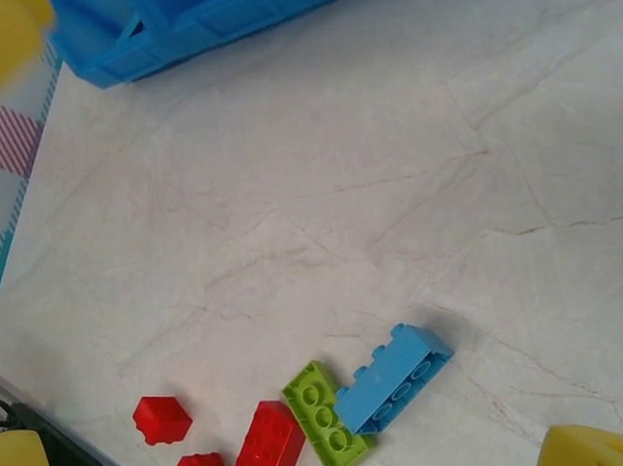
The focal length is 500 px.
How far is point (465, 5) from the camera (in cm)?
30.8
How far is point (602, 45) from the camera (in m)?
0.253
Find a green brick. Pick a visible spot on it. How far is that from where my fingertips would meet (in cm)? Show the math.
Where the fingertips would meet: at (290, 454), depth ≈ 9.3 cm
Green brick: at (309, 394), depth ≈ 31.1 cm
Forward = object depth - fingertip depth = 31.1 - 9.3 = 21.8 cm
Right of the fingertips ≈ 1.5 cm
Down from the fingertips ≈ 4.5 cm
Distance = √(forward² + right² + down²) = √(21.8² + 1.5² + 4.5²) = 22.3 cm
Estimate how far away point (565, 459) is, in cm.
8.5
